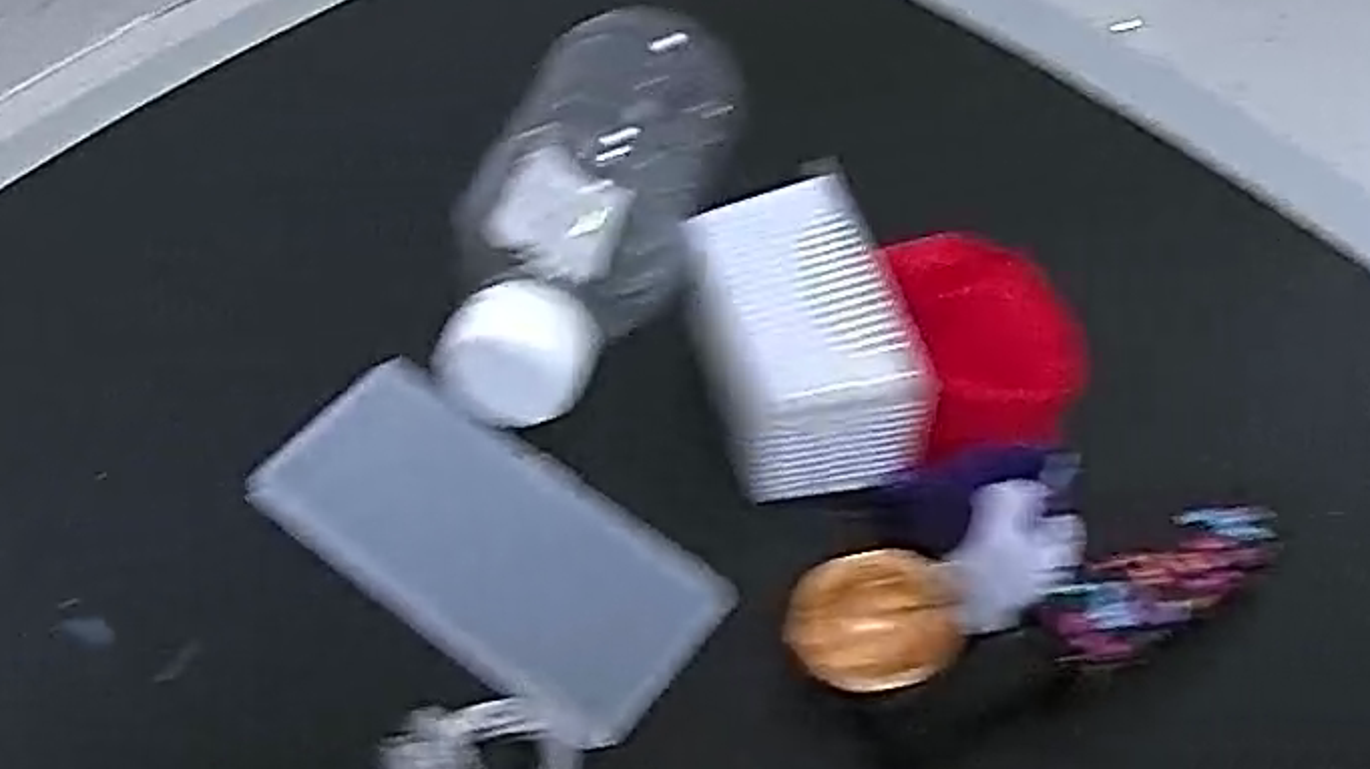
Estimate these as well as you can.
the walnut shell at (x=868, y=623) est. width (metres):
0.041
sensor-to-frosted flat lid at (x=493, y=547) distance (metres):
0.280
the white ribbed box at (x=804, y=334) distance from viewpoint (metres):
0.283
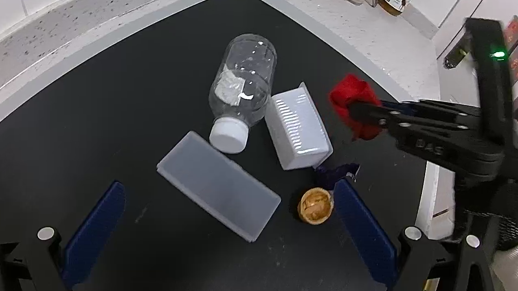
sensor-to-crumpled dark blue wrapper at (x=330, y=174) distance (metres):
0.217
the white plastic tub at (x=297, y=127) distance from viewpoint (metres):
0.221
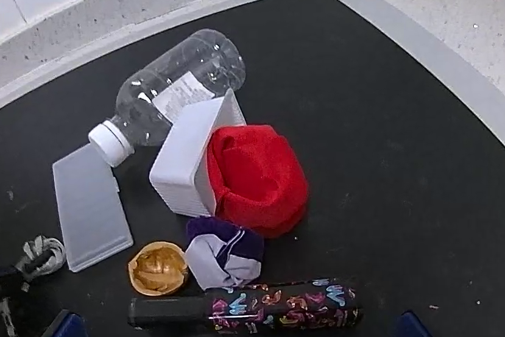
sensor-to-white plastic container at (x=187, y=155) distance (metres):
0.213
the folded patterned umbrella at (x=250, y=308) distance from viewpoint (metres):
0.183
